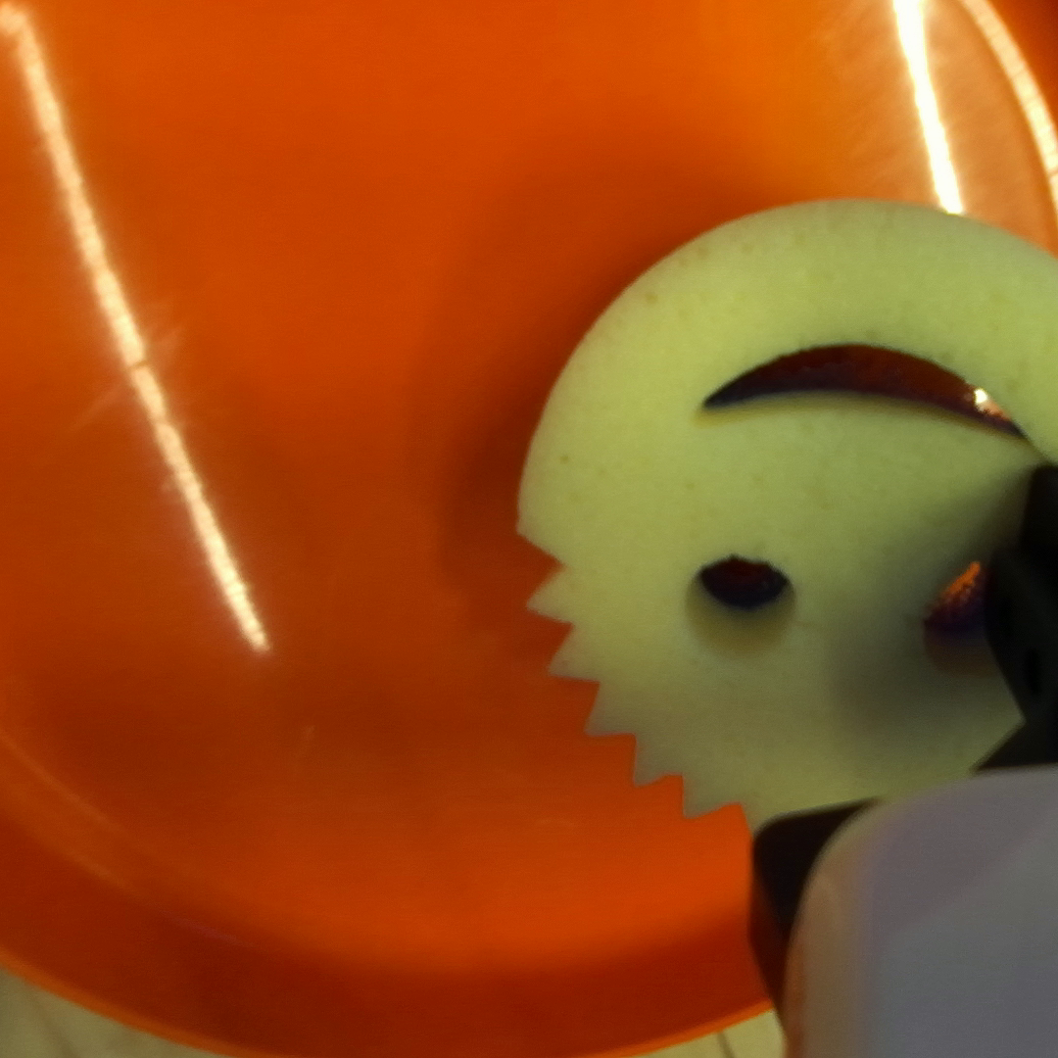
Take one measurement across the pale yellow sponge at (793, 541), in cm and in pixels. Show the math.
Actual size ≈ 10.1 cm
Edge pixels: (649, 780), (986, 223)
Apparent size = √((986 − 649)² + (780 − 223)²) = 651 px
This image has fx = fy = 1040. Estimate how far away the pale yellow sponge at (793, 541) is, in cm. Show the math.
Depth = focal length × actual size ÷ apparent size = 1040 × 10.1 ÷ 651 = 16.1 cm
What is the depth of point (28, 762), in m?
0.19
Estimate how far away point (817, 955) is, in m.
0.07
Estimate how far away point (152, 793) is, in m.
0.20
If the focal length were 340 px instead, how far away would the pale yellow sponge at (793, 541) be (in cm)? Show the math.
Depth = focal length × actual size ÷ apparent size = 340 × 10.1 ÷ 651 = 5.3 cm
